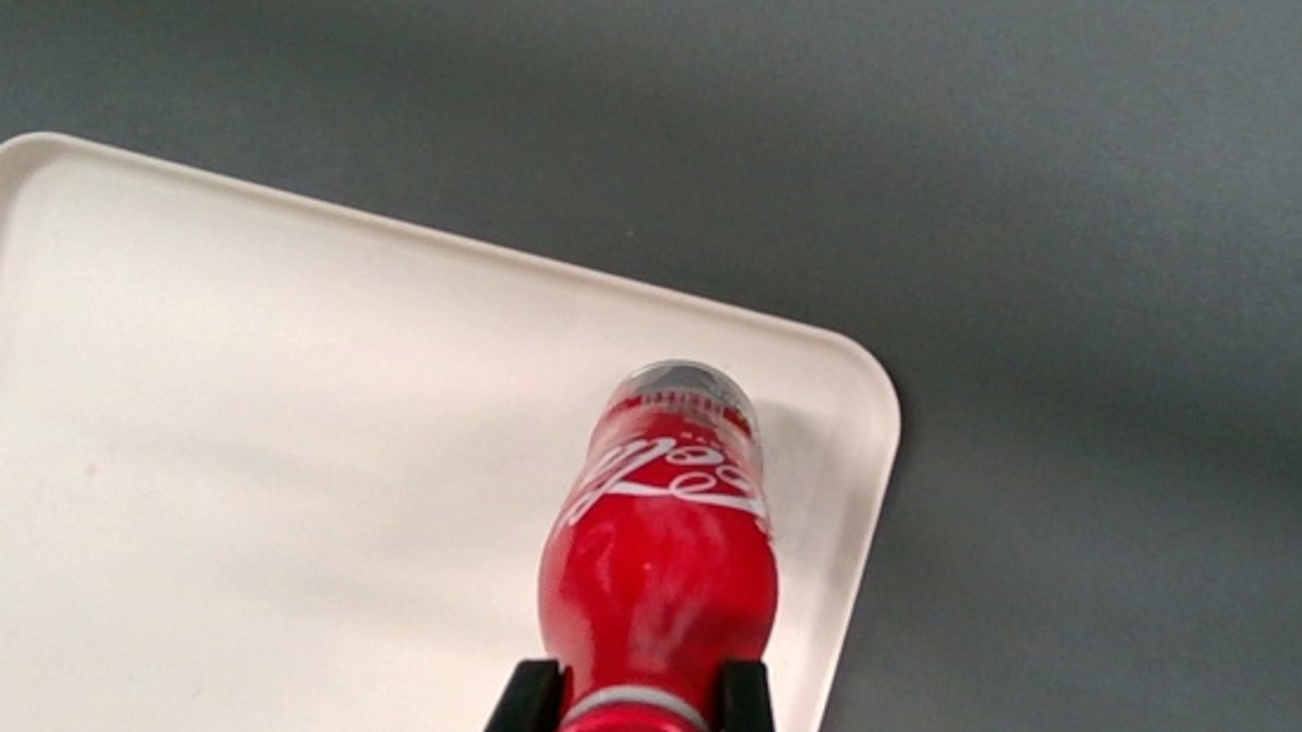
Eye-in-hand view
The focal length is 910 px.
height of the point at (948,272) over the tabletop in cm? 0.0
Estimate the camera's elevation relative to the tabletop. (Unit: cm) 35.3
